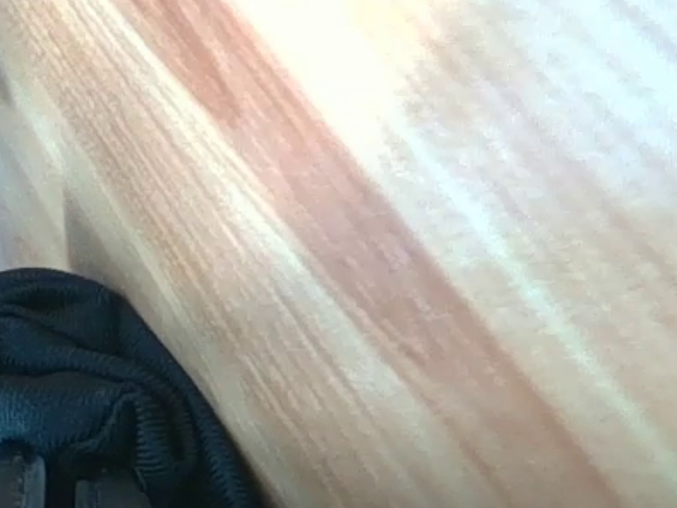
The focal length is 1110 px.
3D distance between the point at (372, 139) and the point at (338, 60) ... 0.2 inches
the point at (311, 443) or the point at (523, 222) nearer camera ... The point at (523, 222)
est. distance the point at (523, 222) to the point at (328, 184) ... 0.8 inches
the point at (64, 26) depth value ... 4.9 inches
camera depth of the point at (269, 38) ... 3.4 inches
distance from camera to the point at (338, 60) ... 3.1 inches
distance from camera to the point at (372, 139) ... 3.1 inches
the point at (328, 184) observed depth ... 3.4 inches
